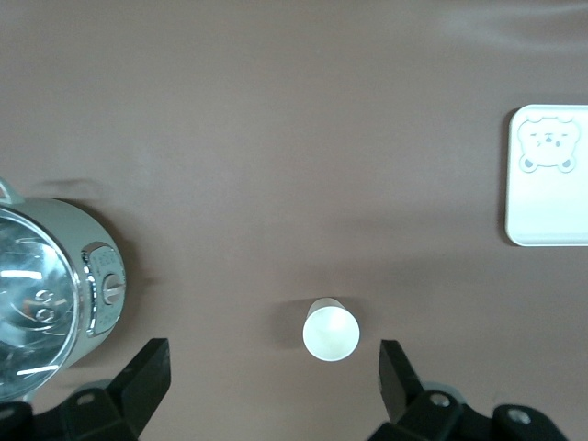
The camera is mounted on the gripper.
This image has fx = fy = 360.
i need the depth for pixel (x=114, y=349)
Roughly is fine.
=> Its depth is about 56cm.
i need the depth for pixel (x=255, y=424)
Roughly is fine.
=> Its depth is about 58cm.
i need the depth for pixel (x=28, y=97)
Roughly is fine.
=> Its depth is about 53cm.
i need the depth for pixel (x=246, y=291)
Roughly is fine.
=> Its depth is about 56cm.
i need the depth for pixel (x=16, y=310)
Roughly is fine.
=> Its depth is about 48cm.
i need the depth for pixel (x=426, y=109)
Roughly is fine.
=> Its depth is about 55cm.
